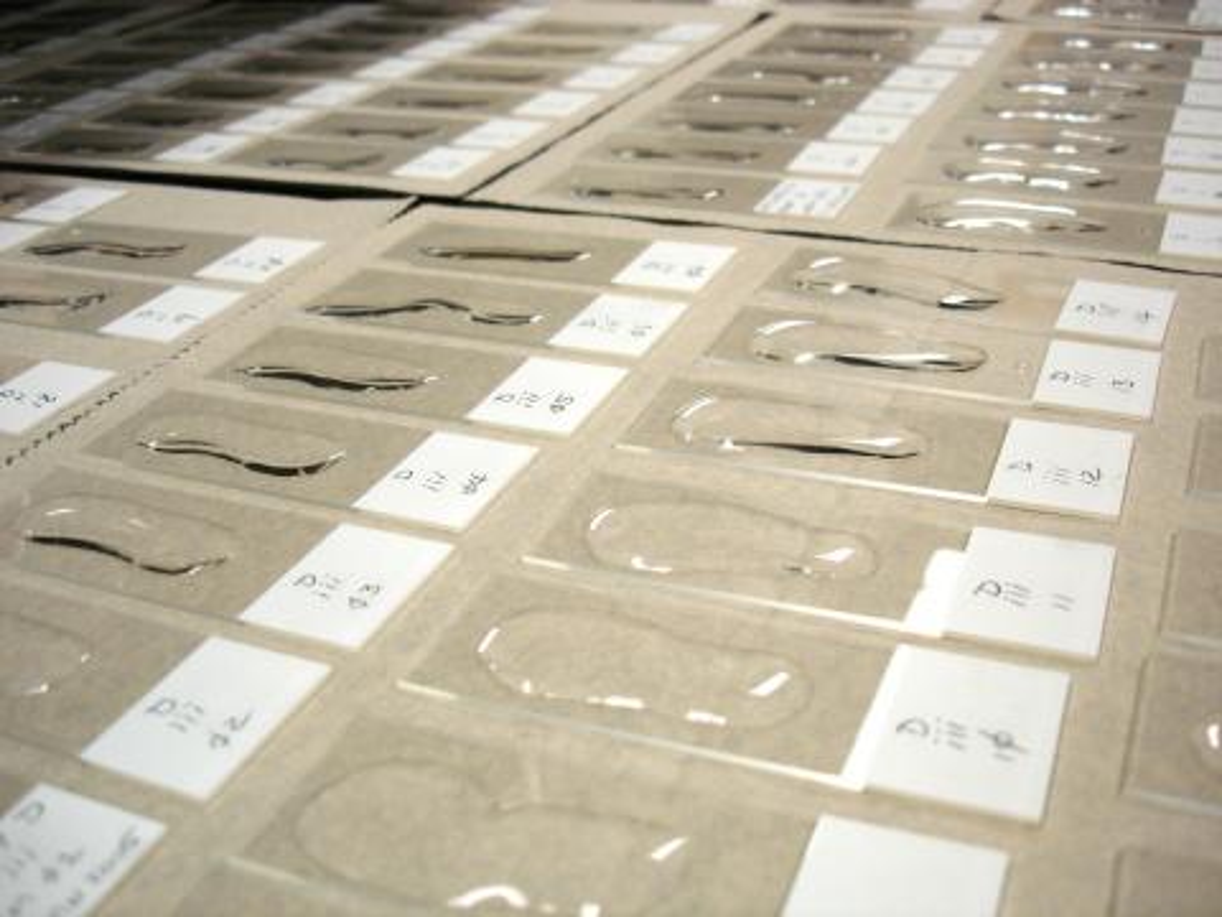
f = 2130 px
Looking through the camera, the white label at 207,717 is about 23 centimeters away.
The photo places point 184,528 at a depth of 27 centimeters.
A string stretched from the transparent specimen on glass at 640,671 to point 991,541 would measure 5 centimeters.
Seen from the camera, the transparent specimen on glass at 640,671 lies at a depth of 24 centimeters.
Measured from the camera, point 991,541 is 26 centimeters away.
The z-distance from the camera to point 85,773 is 23 centimeters.
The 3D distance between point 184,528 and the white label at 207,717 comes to 4 centimeters.
